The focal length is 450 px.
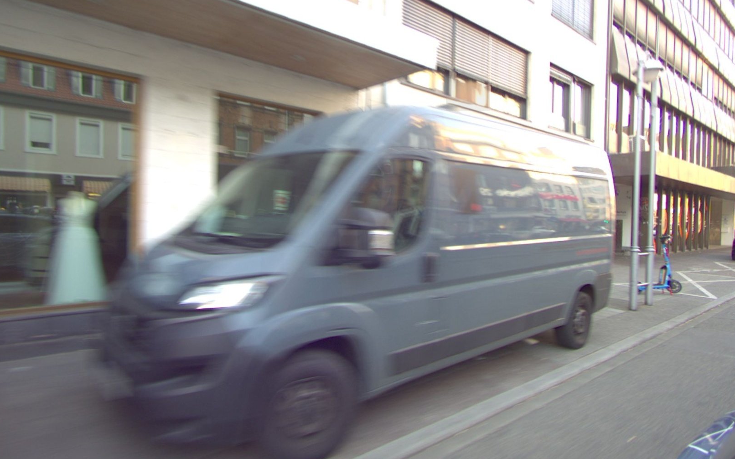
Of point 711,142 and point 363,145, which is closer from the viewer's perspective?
point 363,145

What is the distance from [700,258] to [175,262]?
2180cm

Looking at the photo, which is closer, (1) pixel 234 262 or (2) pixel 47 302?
(1) pixel 234 262

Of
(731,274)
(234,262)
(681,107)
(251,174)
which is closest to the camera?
(234,262)

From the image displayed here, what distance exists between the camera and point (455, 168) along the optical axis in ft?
12.2

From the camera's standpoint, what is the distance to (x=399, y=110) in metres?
3.46

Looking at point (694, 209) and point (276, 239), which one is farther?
point (694, 209)

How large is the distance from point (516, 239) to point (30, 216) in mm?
25041

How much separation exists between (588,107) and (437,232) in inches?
574

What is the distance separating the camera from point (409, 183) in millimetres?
3716

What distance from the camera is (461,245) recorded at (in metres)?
3.71

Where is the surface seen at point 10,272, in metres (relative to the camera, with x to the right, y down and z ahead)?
(-8.10, 0.94, 9.81)

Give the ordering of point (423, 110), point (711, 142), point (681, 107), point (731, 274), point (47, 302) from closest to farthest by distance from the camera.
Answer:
point (423, 110) → point (47, 302) → point (731, 274) → point (681, 107) → point (711, 142)

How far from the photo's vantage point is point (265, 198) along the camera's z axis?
131 inches

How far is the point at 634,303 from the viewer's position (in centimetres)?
821

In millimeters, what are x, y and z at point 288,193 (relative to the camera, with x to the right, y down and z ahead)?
(-564, -245, 3192)

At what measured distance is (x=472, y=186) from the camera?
383cm

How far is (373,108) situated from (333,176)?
0.90 meters

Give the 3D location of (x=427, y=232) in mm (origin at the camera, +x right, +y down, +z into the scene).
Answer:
(449, 20, 3441)

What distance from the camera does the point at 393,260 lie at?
3.18 metres

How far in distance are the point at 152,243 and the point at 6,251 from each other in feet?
36.9

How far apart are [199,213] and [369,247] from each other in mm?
1875

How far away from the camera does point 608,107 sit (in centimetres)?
1633
